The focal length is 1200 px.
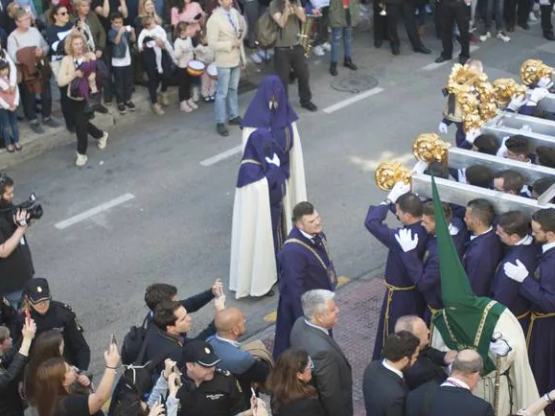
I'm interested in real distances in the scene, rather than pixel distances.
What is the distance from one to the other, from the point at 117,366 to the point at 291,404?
3.36 feet

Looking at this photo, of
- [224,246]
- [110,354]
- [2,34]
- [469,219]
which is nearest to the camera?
[110,354]

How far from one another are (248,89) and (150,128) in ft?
5.41

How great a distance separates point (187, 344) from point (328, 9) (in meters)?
8.94

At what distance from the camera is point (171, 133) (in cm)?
1394

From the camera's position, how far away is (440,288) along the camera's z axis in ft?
26.7

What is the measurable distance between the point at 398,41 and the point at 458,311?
368 inches

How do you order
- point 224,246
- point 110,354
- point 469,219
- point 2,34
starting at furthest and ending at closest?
point 2,34, point 224,246, point 469,219, point 110,354

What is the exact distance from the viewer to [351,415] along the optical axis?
24.0 ft

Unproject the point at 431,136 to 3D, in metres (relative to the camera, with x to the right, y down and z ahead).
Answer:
(1.16, -0.54, 8.92)

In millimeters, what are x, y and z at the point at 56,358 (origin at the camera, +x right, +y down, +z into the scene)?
(-1279, 874, 7051)

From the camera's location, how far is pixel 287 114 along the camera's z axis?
10.4 m

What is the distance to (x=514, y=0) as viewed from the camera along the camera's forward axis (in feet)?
53.6

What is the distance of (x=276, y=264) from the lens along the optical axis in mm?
10473

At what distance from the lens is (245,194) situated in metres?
10.1

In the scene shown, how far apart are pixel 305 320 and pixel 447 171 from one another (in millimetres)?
2176

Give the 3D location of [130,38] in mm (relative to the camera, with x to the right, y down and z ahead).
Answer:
(-1651, -1912, 13651)

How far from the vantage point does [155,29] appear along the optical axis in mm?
13640

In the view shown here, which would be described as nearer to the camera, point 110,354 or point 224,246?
point 110,354

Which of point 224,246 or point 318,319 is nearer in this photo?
point 318,319

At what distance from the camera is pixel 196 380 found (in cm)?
684

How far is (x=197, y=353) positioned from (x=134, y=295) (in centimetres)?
389

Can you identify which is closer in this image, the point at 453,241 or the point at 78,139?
the point at 453,241
